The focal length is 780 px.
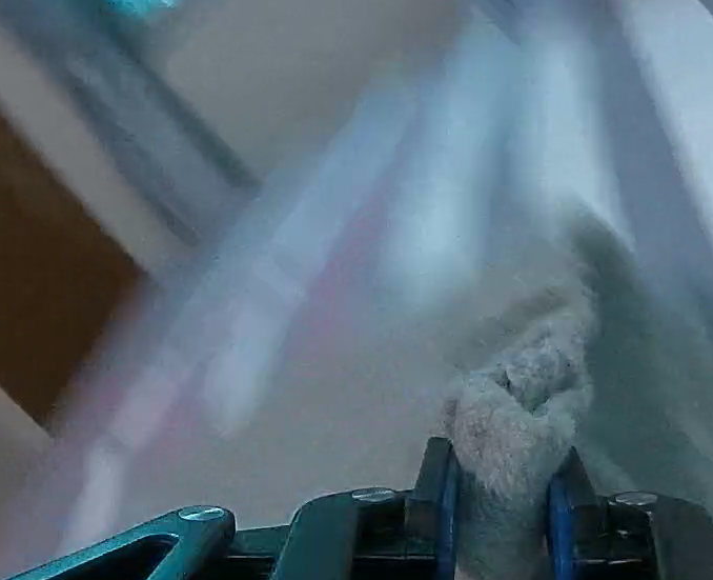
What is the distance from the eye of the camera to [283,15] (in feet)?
5.892

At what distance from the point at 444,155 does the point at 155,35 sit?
4.820 feet

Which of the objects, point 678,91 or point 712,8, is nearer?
point 678,91

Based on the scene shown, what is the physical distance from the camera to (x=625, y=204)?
364mm

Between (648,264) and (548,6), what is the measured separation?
59.0 centimetres

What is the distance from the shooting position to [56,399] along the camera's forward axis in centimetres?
251.2

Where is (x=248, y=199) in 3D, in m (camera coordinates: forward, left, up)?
(1.425, 0.199, 0.162)

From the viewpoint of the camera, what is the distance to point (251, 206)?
1.296 metres

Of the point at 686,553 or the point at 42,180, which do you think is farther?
the point at 42,180

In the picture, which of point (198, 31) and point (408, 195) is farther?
point (198, 31)

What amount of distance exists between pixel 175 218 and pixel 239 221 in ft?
2.331

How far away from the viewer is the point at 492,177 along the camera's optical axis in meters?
0.534

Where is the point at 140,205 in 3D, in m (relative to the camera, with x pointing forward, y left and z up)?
(2.107, 0.600, 0.225)

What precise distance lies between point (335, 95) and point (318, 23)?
17.8 cm

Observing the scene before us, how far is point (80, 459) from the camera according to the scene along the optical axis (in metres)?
0.816

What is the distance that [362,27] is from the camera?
1762mm

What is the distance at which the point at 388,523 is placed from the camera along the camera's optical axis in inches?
3.85
